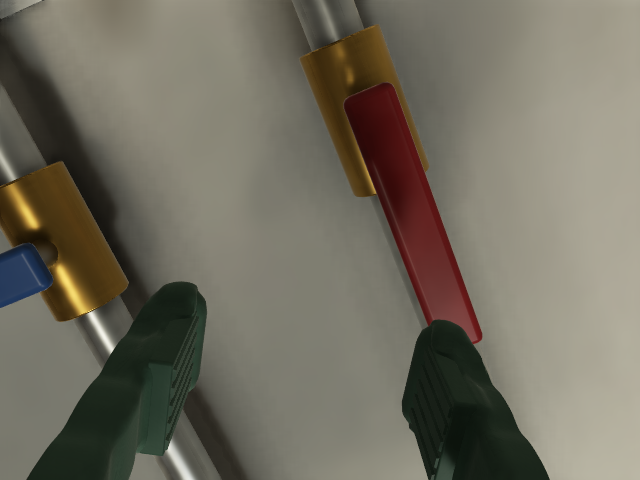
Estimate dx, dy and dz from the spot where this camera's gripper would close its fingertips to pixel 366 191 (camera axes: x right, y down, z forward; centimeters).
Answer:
(2.2, -5.3, 6.2)

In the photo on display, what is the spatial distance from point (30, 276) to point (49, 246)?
2.7 cm

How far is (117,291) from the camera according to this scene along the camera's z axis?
0.821 feet

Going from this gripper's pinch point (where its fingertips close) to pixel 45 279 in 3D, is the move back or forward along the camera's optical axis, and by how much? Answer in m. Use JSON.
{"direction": "forward", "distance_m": 0.035}

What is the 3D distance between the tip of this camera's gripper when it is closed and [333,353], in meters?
0.143

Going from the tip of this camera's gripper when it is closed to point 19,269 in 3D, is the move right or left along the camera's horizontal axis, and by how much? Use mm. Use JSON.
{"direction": "left", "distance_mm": 101}

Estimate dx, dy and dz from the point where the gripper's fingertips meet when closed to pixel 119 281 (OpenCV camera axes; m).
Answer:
(-0.082, -0.016, 0.079)

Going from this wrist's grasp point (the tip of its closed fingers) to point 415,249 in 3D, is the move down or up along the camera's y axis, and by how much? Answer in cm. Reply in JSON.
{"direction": "up", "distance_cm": 3.1}

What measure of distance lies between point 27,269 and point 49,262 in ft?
0.072

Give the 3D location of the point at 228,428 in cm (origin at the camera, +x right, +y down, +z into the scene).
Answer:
(-5.1, 10.4, 32.6)

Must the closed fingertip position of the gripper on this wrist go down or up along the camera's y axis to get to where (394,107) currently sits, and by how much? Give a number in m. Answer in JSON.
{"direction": "up", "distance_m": 0.077}

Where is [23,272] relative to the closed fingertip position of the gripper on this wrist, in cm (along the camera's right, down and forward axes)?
(-10.0, -2.3, 3.2)

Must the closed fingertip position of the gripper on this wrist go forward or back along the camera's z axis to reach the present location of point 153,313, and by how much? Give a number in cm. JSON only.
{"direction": "back", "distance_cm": 1.9}

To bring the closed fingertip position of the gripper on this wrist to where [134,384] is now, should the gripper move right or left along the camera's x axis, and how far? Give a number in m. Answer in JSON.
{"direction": "left", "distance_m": 0.036}

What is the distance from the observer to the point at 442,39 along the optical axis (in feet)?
0.883

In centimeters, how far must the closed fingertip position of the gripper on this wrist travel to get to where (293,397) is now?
15.7

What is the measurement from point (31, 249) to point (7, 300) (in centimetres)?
2.1

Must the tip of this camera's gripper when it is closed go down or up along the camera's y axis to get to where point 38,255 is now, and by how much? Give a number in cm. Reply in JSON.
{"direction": "up", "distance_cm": 2.8}

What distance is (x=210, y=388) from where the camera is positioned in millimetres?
318

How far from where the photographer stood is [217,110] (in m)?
0.276
